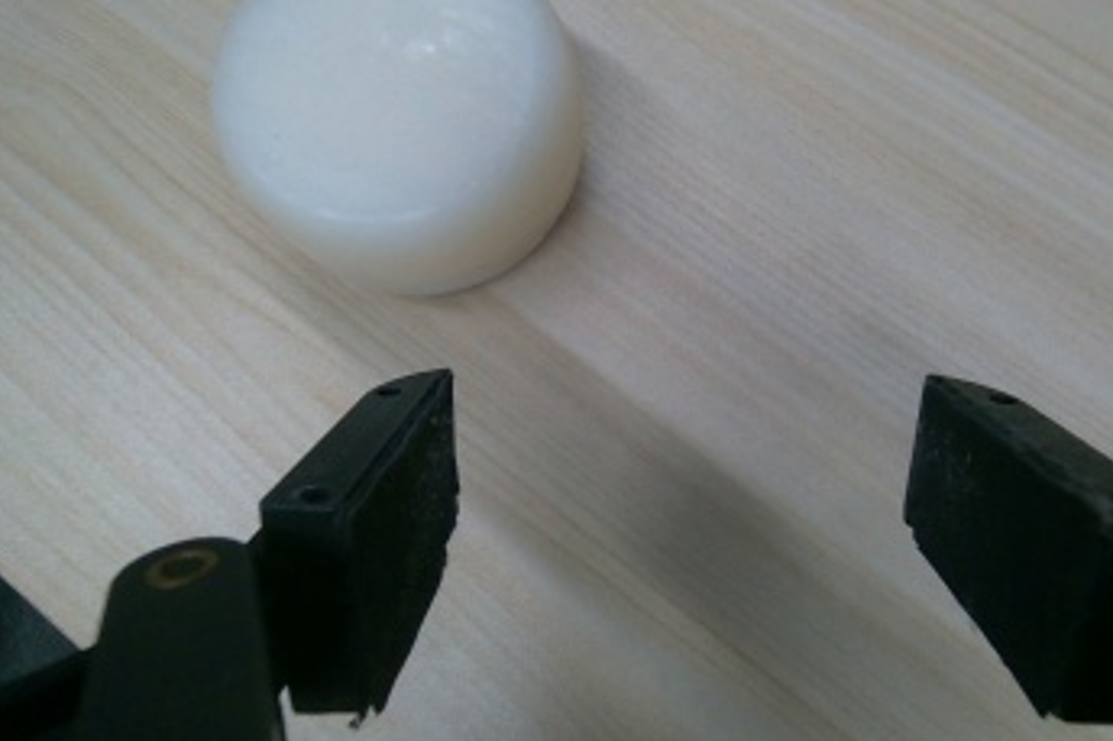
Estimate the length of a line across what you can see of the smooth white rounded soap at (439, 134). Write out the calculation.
Actual size ≈ 6.2 cm
Edges: (218, 134), (580, 134)
Size in pixels = 580 - 218 = 362 px
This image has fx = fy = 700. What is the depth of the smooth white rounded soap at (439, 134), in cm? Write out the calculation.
Distance = focal length · actual size / size in pixels = 700 · 6.2 / 362 = 12.0 cm
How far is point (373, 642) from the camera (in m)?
0.07
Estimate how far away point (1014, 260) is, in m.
0.15
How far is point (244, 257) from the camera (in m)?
0.15
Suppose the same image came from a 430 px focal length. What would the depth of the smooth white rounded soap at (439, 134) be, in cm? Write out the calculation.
Distance = focal length · actual size / size in pixels = 430 · 6.2 / 362 = 7.4 cm
